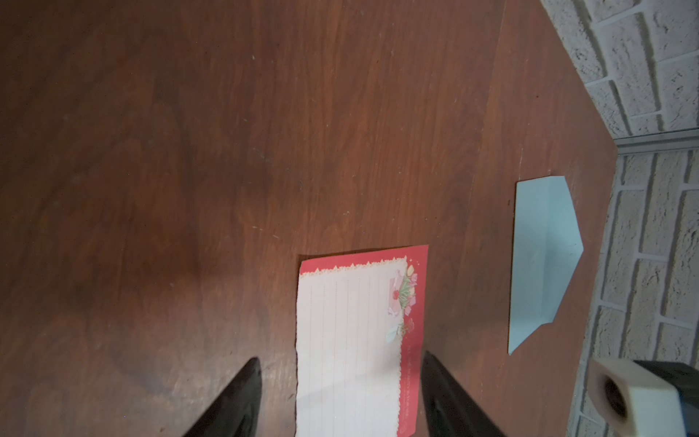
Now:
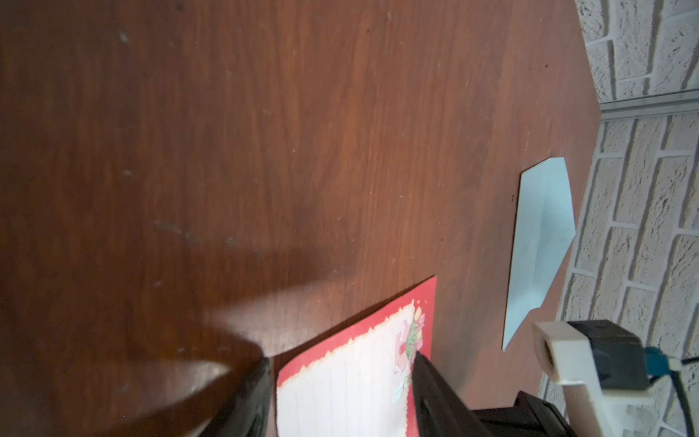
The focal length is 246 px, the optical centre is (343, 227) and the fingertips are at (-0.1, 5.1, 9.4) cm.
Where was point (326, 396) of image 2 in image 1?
[332, 302]
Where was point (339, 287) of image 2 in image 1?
[350, 225]
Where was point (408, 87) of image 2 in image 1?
[405, 98]
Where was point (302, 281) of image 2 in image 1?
[326, 211]
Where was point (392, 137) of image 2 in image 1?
[393, 129]
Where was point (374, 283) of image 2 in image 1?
[377, 232]
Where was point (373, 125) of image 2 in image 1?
[379, 119]
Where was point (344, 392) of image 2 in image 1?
[345, 307]
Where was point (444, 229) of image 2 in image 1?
[437, 209]
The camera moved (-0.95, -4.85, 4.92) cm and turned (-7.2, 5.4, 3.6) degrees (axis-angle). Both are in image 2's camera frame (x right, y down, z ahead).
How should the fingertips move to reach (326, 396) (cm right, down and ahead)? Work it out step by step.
Same point in image 1: (332, 302)
Lens distortion: small
Without the rotation = (332, 302) rotated by (7.2, -5.4, -3.6) degrees = (313, 271)
Shift in y = 271 - 396 = -125 px
Pixels from centre = 271 - 227 = 44 px
Depth = (focal length * move down - pixels from centre * move ahead) / shift = (246 * (-4.85) - 44 * 4.92) / (-125) = (-1193.1 - 216.48) / (-125) = -1409.58 / (-125) = 11.3 cm
Right of the camera ≈ -0.8 cm
Down from the camera ≈ 7.2 cm
Offset = (right, down, depth) - fingertips = (-0.8, 7.2, 11.3) - (-0.1, 5.1, 9.4) = (-0.7, 2.1, 1.9) cm
Between the fingers? no
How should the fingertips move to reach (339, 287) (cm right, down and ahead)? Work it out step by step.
Same point in image 1: (350, 225)
Lens distortion: small
Without the rotation = (350, 225) rotated by (7.2, -5.4, -3.6) degrees = (326, 194)
Shift in y = 194 - 287 = -93 px
Pixels from centre = 194 - 227 = -33 px
Depth = (focal length * move down - pixels from centre * move ahead) / shift = (246 * (-4.85) - (-33) * 4.92) / (-93) = (-1193.1 - (-162.36)) / (-93) = -1030.74 / (-93) = 11.1 cm
Right of the camera ≈ -0.2 cm
Down from the camera ≈ 2.5 cm
Offset = (right, down, depth) - fingertips = (-0.2, 2.5, 11.1) - (-0.1, 5.1, 9.4) = (-0.1, -2.6, 1.7) cm
Between the fingers? no
